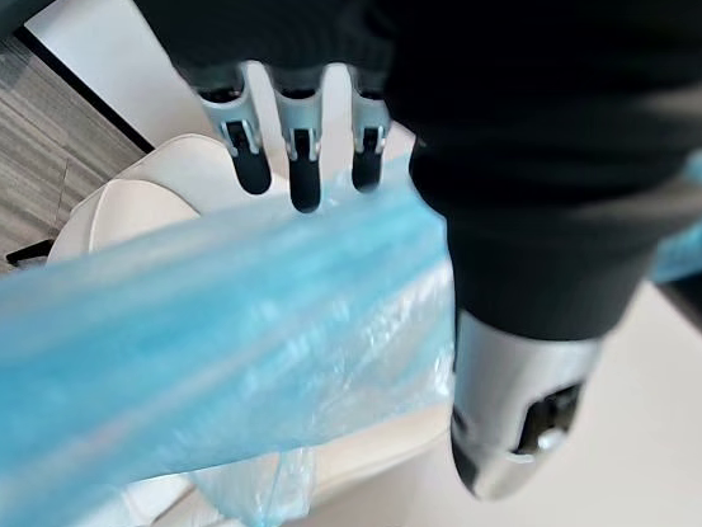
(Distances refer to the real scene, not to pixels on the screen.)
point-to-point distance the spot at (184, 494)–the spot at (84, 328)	0.489 metres.
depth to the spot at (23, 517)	0.155 metres.
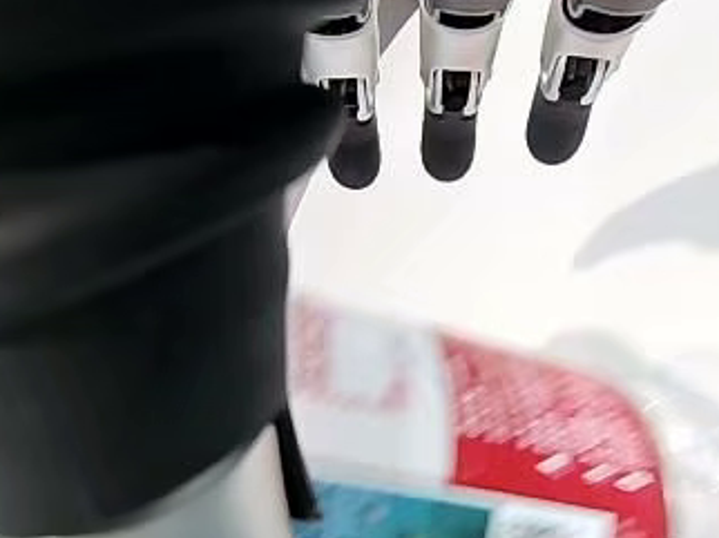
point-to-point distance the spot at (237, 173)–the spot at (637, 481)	0.129 metres.
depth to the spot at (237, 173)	0.054 metres.
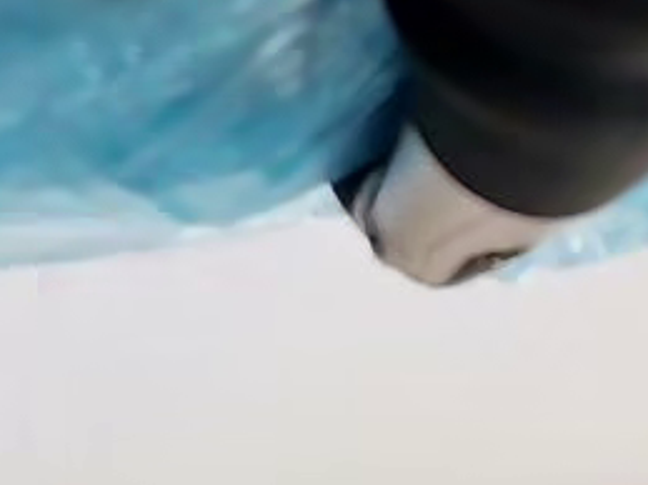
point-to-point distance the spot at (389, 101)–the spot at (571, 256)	0.057 metres.
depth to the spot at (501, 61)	0.070 metres.
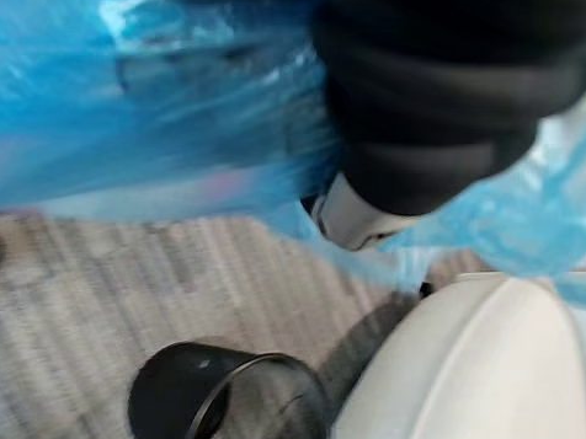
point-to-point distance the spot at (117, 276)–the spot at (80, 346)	0.111 metres.
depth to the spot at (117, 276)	0.589 metres.
